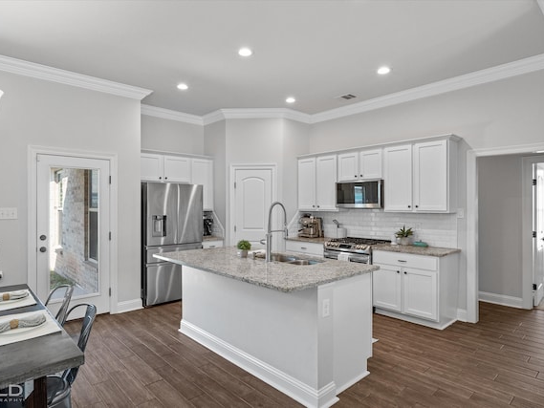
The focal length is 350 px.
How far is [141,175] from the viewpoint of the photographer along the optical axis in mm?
5041

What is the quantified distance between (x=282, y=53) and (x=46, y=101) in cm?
279

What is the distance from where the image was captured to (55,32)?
316cm

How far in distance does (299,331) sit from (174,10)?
271 centimetres

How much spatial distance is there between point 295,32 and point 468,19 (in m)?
1.47

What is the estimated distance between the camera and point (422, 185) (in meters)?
4.44

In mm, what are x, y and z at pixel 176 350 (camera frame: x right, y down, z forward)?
(-943, 1441, 3415)

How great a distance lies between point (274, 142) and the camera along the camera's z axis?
5734 millimetres

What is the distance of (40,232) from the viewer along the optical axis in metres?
3.95

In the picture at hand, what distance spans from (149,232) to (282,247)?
6.88 ft

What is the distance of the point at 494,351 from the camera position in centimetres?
346

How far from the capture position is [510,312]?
4.69 m

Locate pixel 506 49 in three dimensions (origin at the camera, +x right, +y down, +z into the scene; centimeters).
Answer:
(237, -157, 360)

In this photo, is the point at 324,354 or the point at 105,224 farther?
the point at 105,224

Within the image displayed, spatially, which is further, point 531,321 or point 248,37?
point 531,321

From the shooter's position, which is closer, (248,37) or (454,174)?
(248,37)

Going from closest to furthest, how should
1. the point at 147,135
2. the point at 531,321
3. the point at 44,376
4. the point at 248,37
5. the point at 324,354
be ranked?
1. the point at 44,376
2. the point at 324,354
3. the point at 248,37
4. the point at 531,321
5. the point at 147,135

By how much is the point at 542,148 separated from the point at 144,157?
5.04 meters

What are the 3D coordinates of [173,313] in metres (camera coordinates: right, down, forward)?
(-1.30, 1.45, 4.57)

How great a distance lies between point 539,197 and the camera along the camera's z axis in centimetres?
545

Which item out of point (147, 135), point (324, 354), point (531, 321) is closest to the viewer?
point (324, 354)

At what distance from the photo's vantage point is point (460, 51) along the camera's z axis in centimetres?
362

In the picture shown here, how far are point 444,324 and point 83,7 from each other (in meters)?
4.84
